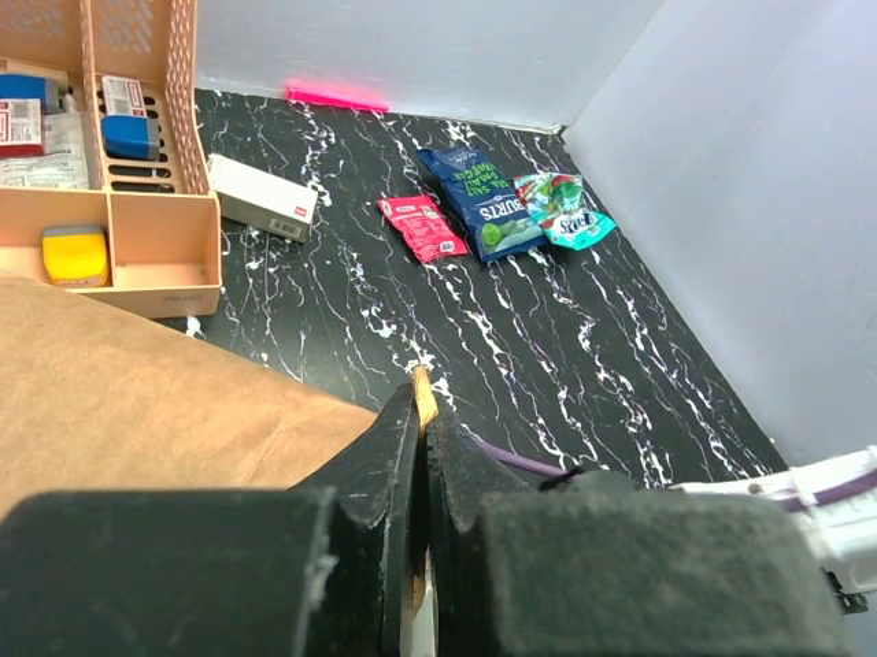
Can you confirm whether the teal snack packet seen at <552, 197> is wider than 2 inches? yes
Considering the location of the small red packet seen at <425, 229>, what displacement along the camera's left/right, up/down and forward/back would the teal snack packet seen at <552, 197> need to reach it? 7.5 inches to the left / 2.8 inches down / 4.7 inches back
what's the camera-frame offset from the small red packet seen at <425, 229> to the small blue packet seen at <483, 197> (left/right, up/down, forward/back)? 3.1 inches to the right / 2.1 inches up / 2.2 inches forward
